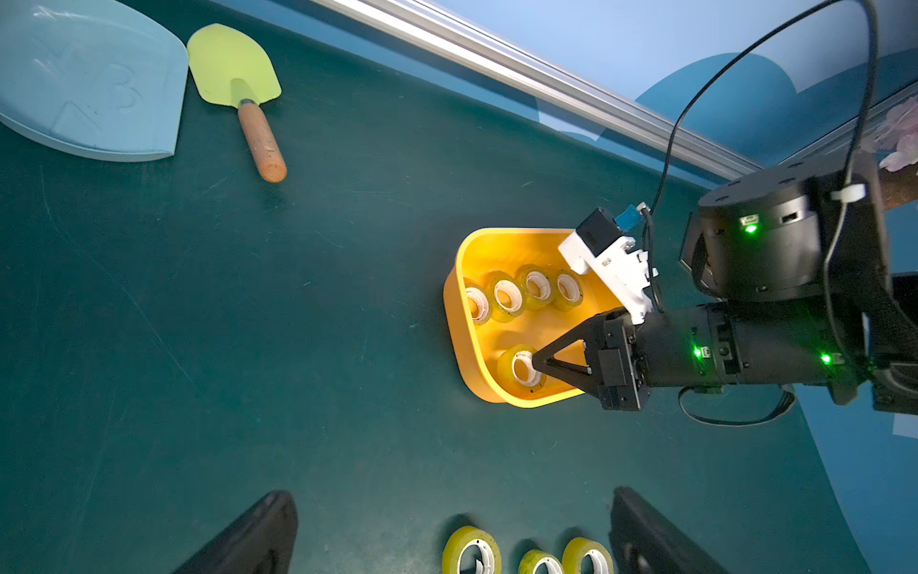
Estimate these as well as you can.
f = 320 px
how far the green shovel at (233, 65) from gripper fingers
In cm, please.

approx. 40.9 cm

